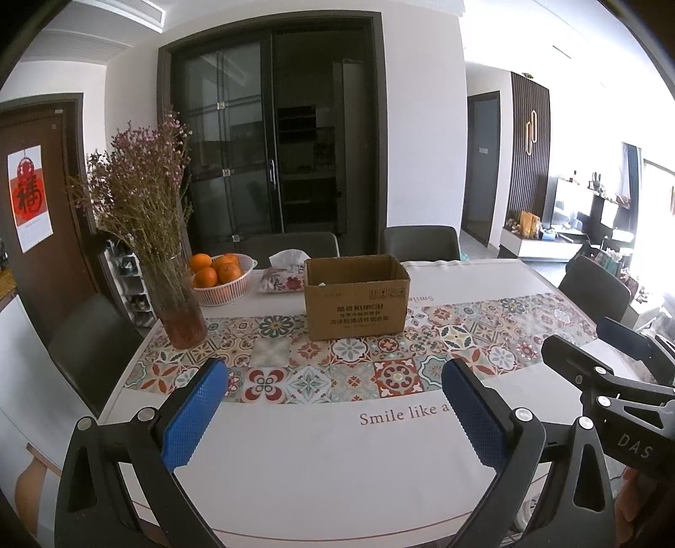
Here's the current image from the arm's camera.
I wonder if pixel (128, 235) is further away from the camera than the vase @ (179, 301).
no
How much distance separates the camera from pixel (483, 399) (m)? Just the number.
0.076
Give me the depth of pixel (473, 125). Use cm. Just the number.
302.8
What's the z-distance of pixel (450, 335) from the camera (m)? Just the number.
0.614
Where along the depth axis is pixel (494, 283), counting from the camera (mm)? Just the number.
828
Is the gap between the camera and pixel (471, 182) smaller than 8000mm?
yes
